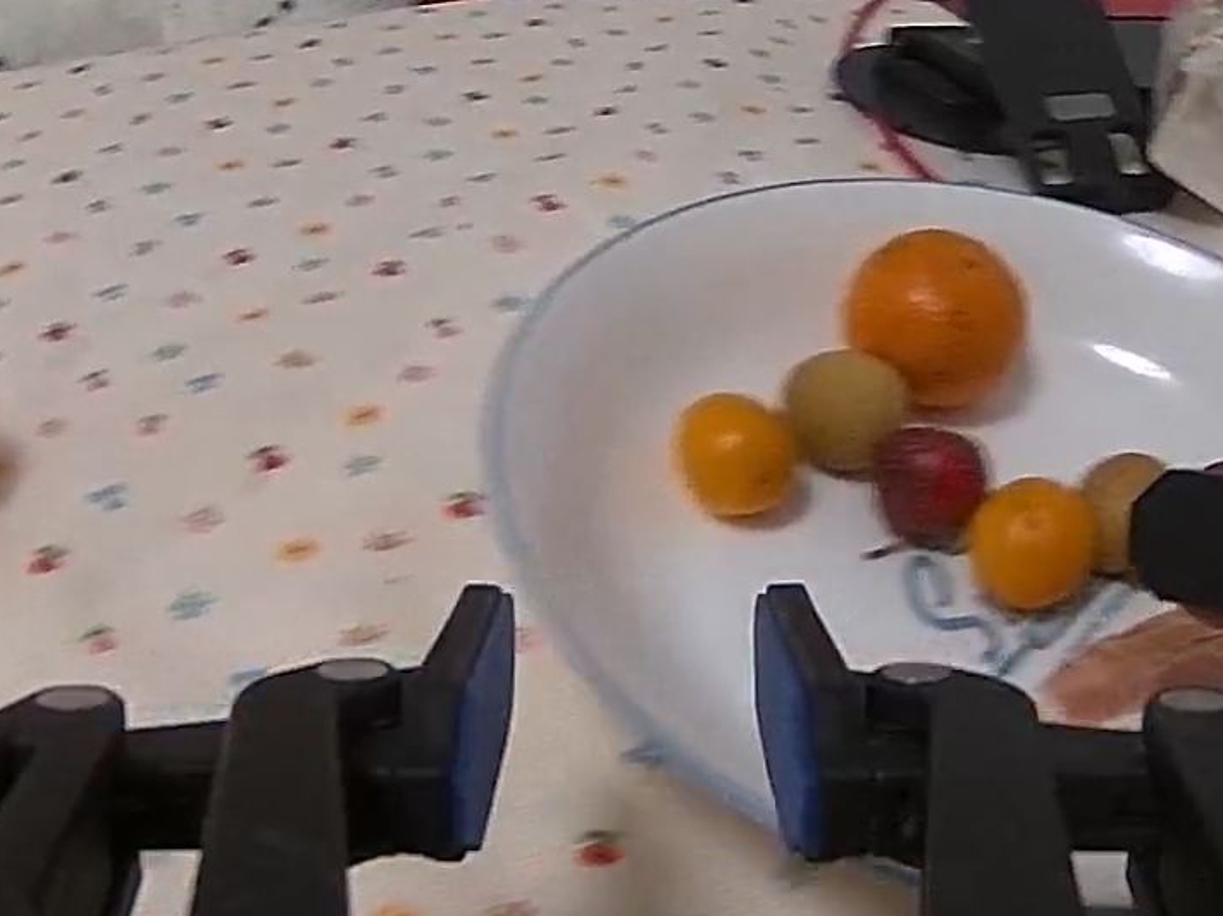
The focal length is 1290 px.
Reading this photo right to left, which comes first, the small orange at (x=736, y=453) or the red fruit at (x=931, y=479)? the red fruit
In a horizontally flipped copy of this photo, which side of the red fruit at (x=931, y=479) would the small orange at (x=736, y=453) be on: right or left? right
